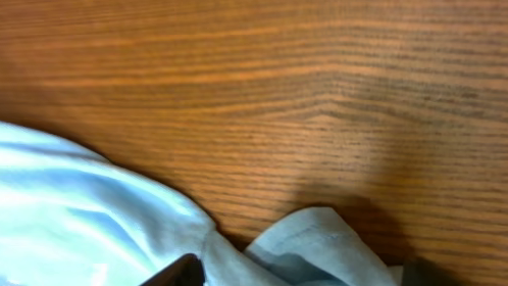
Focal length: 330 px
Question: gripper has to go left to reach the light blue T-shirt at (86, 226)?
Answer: yes

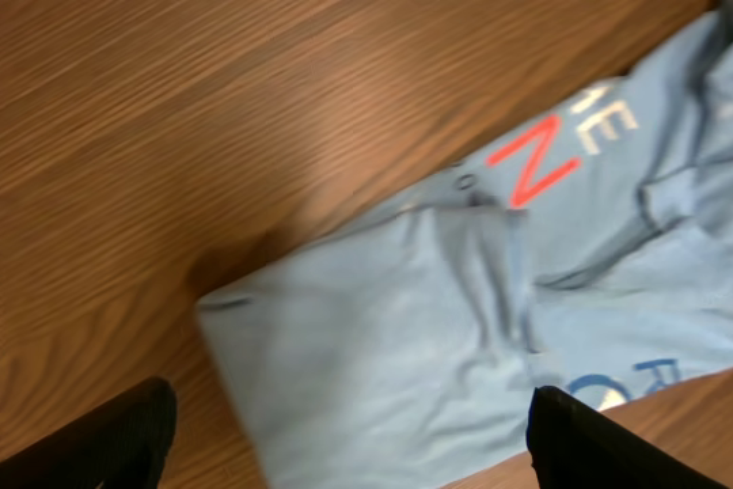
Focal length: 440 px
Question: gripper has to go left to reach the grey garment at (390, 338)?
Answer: no

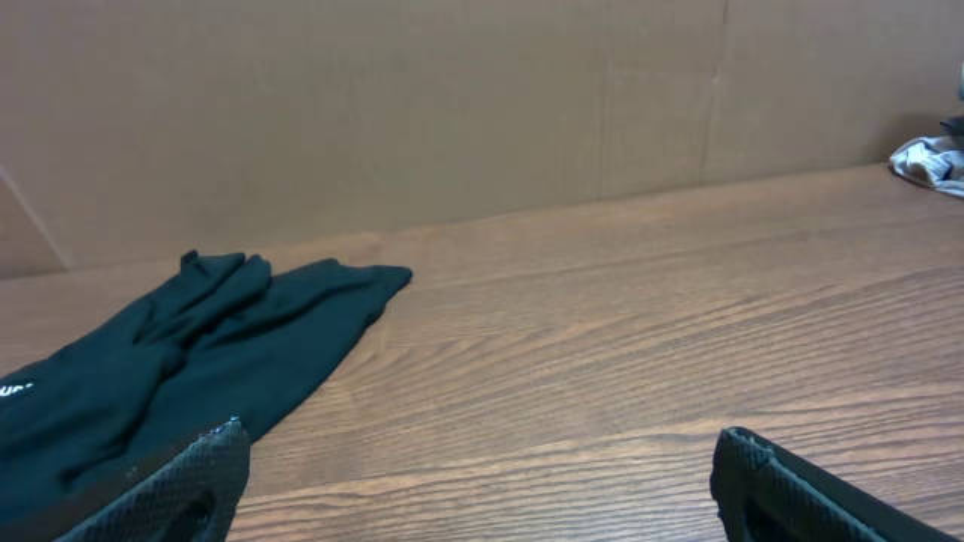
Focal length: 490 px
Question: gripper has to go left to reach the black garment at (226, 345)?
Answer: yes

